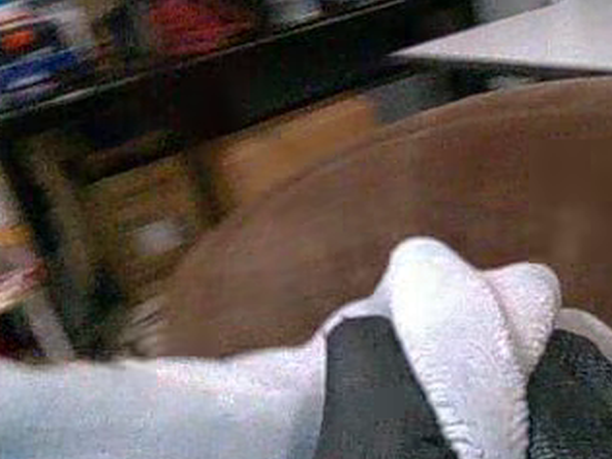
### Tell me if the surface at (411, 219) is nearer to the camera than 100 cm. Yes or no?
Yes

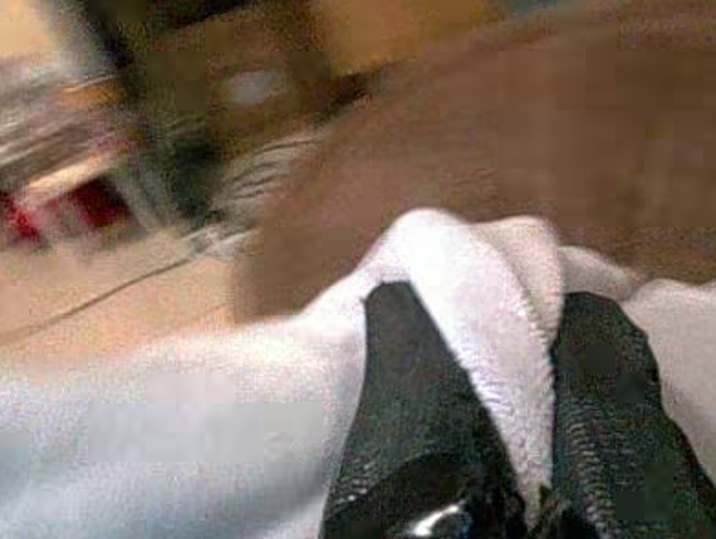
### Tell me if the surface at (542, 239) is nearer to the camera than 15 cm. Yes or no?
Yes

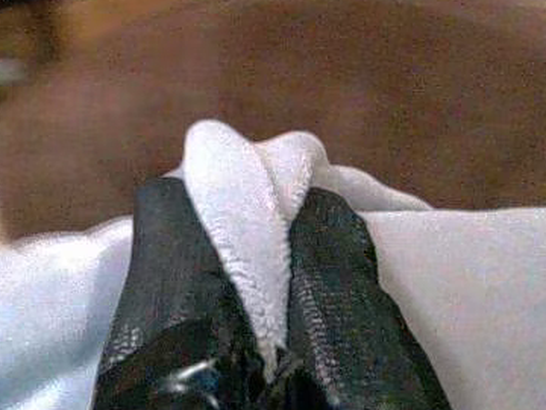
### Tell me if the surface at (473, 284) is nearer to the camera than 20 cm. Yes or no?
Yes

